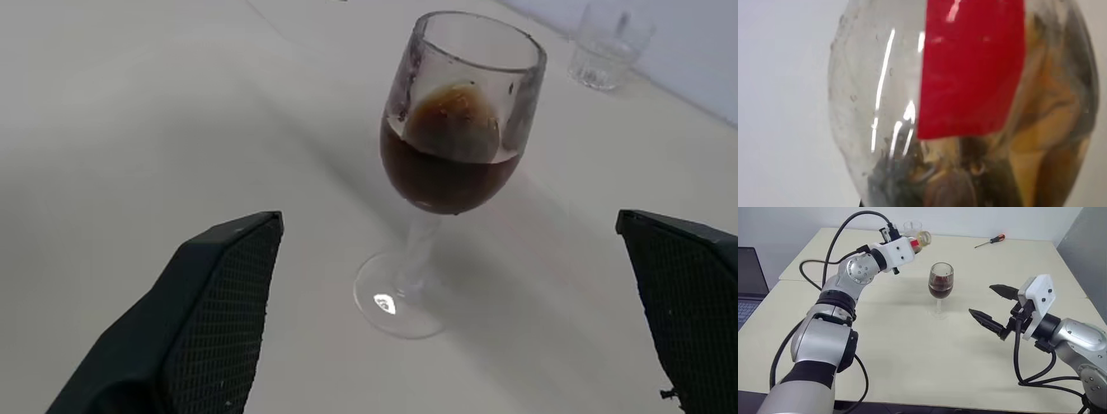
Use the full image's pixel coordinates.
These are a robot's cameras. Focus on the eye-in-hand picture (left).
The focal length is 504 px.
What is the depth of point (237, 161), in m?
0.395
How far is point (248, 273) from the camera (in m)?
0.083
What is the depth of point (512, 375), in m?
0.296
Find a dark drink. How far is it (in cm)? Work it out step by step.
Location: (447, 167)
Edge pixels: (381, 160), (497, 191)
Size in pixels = sqrt((497 - 381)^2 + (191 - 160)^2) = 120 px
Real size ≈ 5.6 cm
Distance from the camera = focal length * real size / size in pixels = 504 * 5.6 / 120 = 23.5 cm
